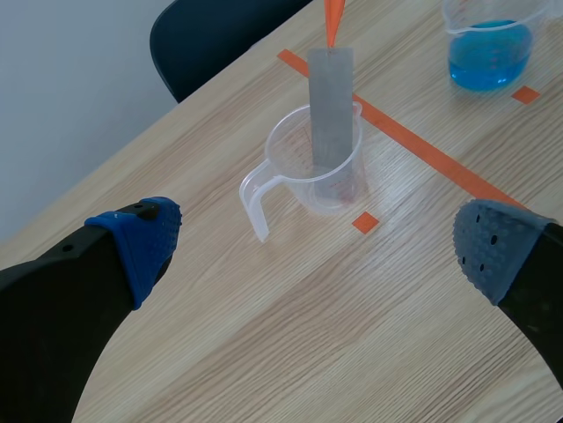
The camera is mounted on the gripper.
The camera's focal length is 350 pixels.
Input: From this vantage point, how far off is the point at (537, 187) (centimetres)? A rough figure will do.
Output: approx. 31 centimetres
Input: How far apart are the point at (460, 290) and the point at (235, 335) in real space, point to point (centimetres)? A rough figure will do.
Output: approx. 21 centimetres
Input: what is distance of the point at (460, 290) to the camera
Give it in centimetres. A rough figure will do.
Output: approx. 29 centimetres
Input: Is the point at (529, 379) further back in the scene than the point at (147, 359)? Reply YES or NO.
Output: NO
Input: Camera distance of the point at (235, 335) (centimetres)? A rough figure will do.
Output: approx. 35 centimetres
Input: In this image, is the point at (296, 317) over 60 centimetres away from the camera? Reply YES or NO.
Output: NO
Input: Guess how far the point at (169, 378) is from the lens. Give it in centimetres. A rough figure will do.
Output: approx. 35 centimetres
